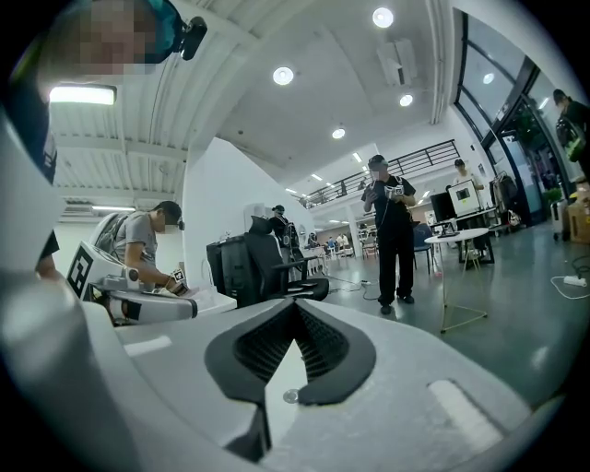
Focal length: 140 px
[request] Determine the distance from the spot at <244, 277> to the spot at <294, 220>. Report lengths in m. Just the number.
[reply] 2.819
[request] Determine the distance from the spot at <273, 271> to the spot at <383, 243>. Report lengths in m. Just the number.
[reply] 1.134
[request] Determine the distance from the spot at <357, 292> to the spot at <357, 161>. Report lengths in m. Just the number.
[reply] 7.235
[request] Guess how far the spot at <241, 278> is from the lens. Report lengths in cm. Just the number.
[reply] 132.3
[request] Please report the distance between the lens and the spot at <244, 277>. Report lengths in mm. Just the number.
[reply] 1306
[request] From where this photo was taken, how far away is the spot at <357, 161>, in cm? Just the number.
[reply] 677.7
